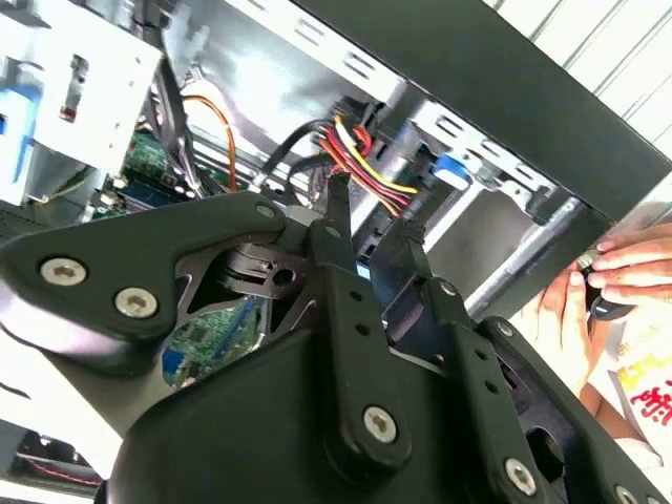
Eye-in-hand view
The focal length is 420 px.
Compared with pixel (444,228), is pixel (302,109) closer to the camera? no
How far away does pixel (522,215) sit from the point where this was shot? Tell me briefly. Roughly 25.0 centimetres.
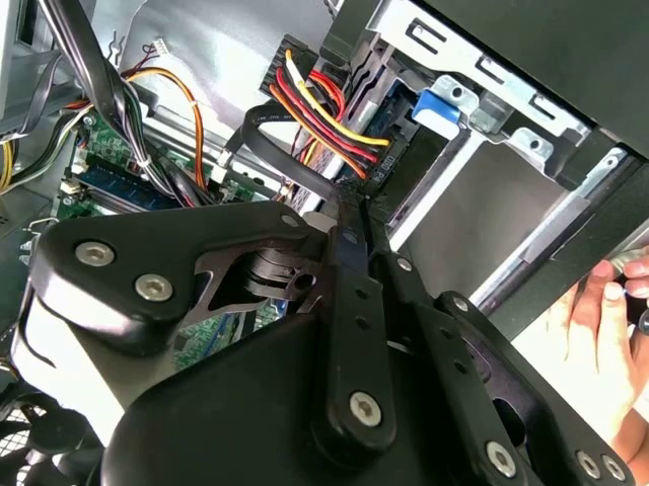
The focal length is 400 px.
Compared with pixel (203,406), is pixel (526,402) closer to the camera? no
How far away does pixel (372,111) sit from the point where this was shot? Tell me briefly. Roughly 15.0 centimetres.
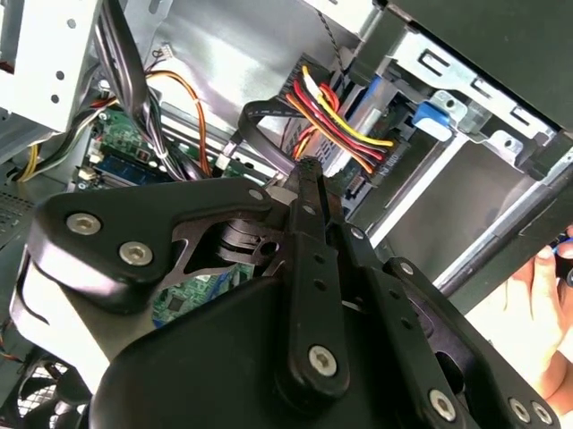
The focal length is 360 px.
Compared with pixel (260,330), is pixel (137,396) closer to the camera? yes
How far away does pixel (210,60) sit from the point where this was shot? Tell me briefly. Roughly 28.3 centimetres.
